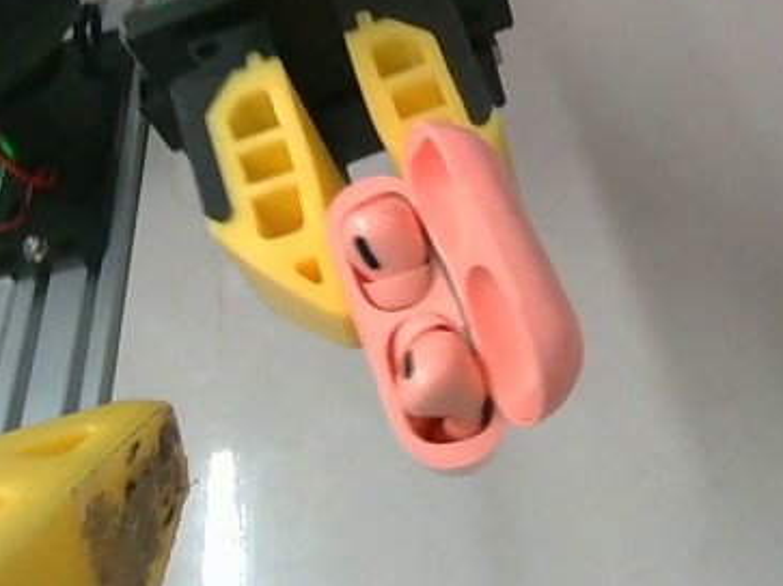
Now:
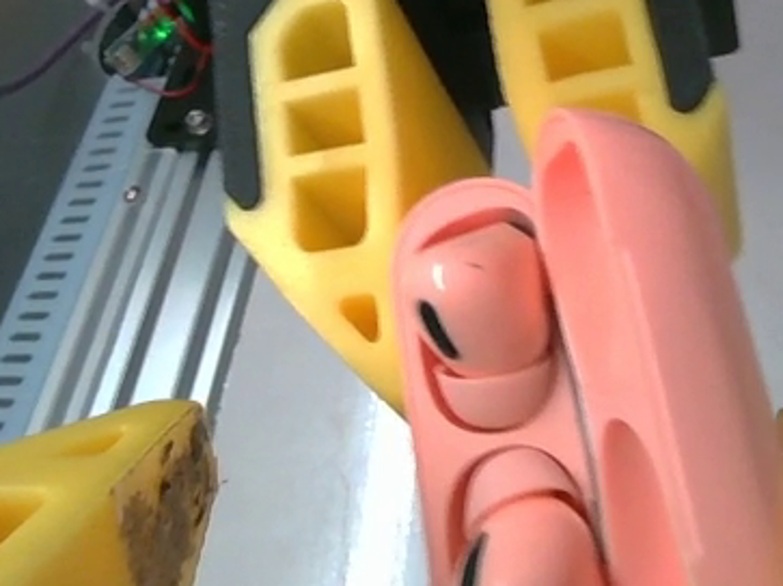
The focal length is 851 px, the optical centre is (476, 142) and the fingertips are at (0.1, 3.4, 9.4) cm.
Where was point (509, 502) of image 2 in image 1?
[420, 335]
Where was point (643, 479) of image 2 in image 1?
[490, 294]
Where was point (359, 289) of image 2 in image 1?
[305, 255]
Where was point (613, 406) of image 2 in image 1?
[472, 259]
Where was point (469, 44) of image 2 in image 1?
[328, 117]
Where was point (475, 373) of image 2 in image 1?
[390, 274]
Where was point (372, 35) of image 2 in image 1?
[288, 106]
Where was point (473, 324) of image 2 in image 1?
[386, 243]
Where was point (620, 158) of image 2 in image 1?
[454, 137]
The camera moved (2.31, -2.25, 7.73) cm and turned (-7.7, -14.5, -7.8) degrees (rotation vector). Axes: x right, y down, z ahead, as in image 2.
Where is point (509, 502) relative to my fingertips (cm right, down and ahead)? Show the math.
Match in image 1: (420, 335)
Lens distortion: small
With the camera's turn undone = (420, 335) rotated by (7.7, 14.5, 7.8) degrees = (618, 224)
Disparity in y = 224 − 502 = -278 px
Pixels from centre = 224 − 142 = 82 px
Depth = (focal length × move down − pixels from centre × move ahead) ÷ disparity = (851 × (-2.25) − 82 × 7.73) ÷ (-278) = (-1914.75 − 633.86) ÷ (-278) = -2548.61 ÷ (-278) = 9.2 cm
Right of the camera = (x − centre x) × depth ÷ focal length = (509 − 476) × 9.2 ÷ 851 = 0.4 cm
Down from the camera = (y − centre y) × depth ÷ focal length = (502 − 142) × 9.2 ÷ 851 = 3.9 cm
From the fingertips = (right, down, depth) − fingertips = (0.4, 3.9, 9.2) − (0.1, 3.4, 9.4) = (0.3, 0.5, -0.2) cm
Between the fingers? yes
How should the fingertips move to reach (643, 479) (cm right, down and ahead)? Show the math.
Match in image 1: (490, 294)
Lens distortion: small
With the camera's turn undone = (490, 294) rotated by (7.7, 14.5, 7.8) degrees = (695, 196)
Disparity in y = 196 − 479 = -283 px
Pixels from centre = 196 − 142 = 54 px
Depth = (focal length × move down − pixels from centre × move ahead) ÷ disparity = (851 × (-2.25) − 54 × 7.73) ÷ (-283) = (-1914.75 − 417.42) ÷ (-283) = -2332.17 ÷ (-283) = 8.2 cm
Right of the camera = (x − centre x) × depth ÷ focal length = (643 − 476) × 8.2 ÷ 851 = 1.6 cm
Down from the camera = (y − centre y) × depth ÷ focal length = (479 − 142) × 8.2 ÷ 851 = 3.2 cm
From the fingertips = (right, down, depth) − fingertips = (1.6, 3.2, 8.2) − (0.1, 3.4, 9.4) = (1.5, -0.2, -1.2) cm
Between the fingers? yes
